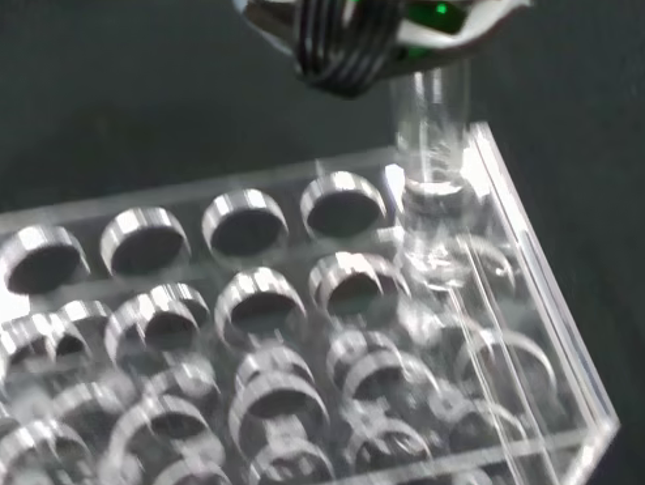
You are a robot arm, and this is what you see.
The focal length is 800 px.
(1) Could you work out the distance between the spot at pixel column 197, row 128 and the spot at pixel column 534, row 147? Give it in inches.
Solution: 5.0
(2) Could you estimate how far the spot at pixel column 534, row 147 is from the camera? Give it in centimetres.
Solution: 29.7
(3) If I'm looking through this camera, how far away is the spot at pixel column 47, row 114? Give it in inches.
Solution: 12.3
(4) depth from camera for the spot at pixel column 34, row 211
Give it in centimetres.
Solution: 28.6
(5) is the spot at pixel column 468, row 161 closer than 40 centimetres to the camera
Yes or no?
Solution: Yes
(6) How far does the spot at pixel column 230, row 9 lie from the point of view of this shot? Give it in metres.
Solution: 0.346
